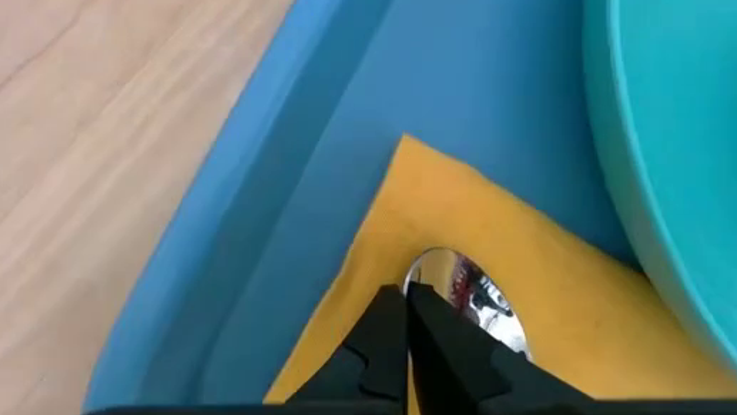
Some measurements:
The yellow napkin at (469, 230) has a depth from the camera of 119 millimetres.
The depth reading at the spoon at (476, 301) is 111 millimetres.
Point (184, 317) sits 91 millimetres from the camera.
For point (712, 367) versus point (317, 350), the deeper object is point (712, 367).
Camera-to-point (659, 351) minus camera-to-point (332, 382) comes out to 68 millimetres.
